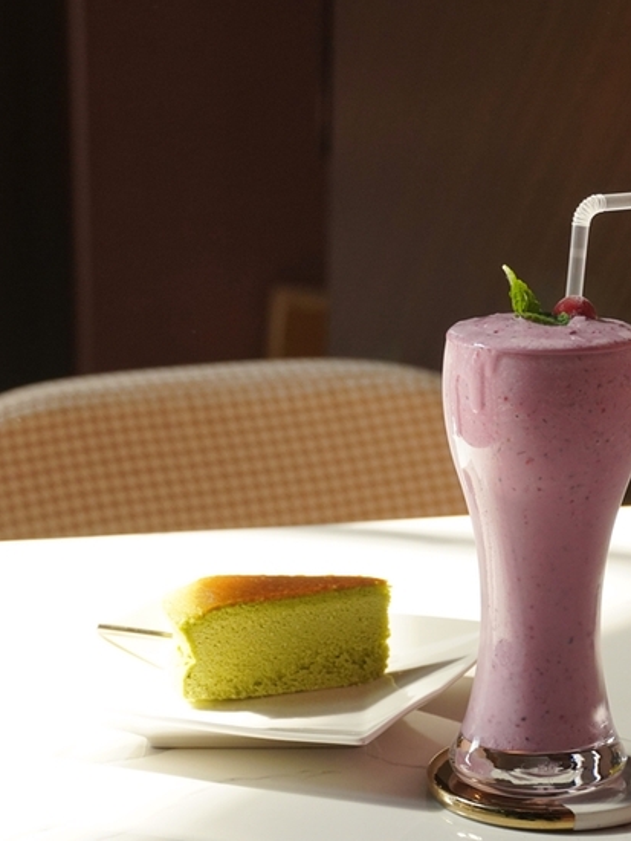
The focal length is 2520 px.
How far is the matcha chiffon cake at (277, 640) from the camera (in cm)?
112.4
